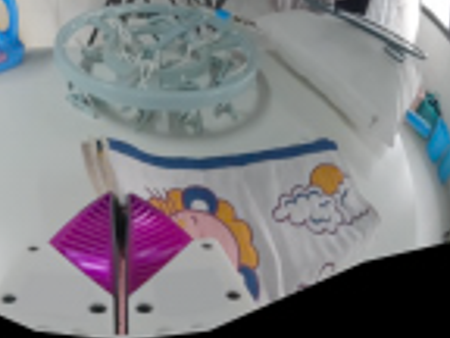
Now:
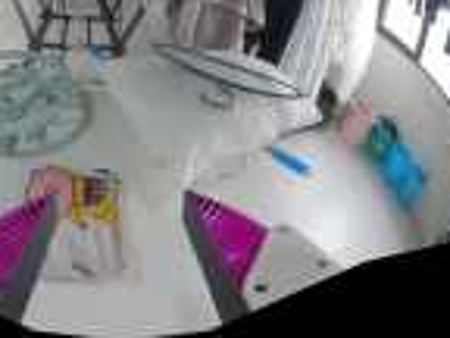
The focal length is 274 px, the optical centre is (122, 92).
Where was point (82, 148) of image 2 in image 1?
[279, 117]
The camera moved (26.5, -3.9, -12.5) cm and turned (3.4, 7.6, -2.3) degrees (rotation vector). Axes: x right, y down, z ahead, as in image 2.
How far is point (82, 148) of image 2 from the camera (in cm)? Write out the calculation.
Match in image 1: (279, 117)
Lens distortion: too large to triangulate
Depth ≈ 52.2 cm
